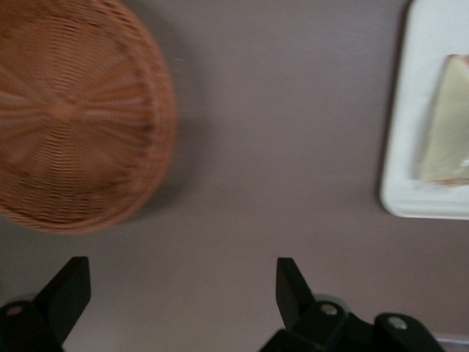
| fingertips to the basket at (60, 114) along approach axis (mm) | 247 |
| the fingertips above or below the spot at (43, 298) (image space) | above |
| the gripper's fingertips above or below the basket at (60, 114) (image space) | below |
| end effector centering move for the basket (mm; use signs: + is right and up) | -172, 70 |
